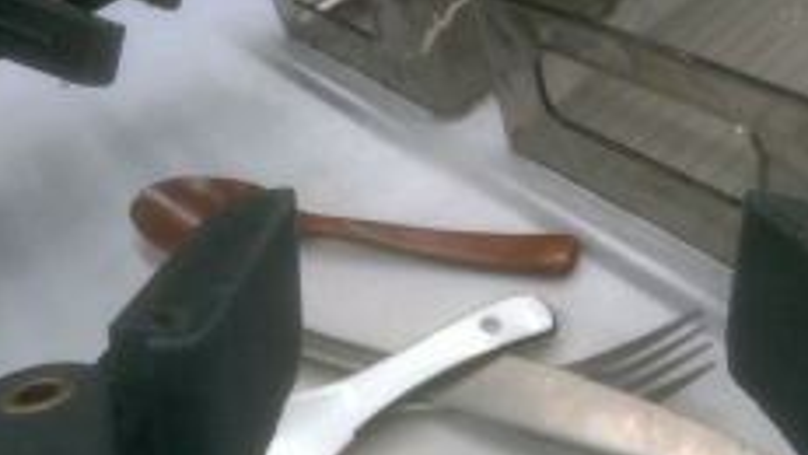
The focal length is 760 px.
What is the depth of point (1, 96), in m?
0.450
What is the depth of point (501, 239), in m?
0.262
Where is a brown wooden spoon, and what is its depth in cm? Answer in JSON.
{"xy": [176, 201], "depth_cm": 30.2}
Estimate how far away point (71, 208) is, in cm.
35.1
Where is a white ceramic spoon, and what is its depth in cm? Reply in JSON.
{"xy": [327, 411], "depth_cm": 22.1}
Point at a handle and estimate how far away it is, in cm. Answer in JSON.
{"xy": [515, 320], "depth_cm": 22.9}
